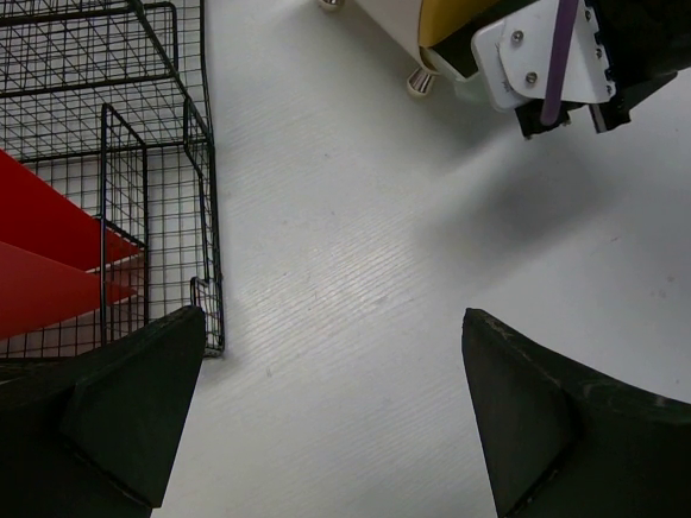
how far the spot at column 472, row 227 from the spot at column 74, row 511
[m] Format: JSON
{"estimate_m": 0.348}

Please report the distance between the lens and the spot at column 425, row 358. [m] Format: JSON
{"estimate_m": 0.356}

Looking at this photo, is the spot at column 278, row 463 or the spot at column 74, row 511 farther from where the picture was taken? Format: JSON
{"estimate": "spot at column 278, row 463"}

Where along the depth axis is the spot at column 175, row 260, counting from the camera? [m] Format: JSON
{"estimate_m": 0.377}

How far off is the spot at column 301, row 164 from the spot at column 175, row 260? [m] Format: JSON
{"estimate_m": 0.132}

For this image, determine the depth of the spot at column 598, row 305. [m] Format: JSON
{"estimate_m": 0.366}

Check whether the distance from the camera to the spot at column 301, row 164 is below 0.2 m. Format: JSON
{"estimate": false}

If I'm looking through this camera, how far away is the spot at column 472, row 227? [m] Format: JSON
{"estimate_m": 0.385}

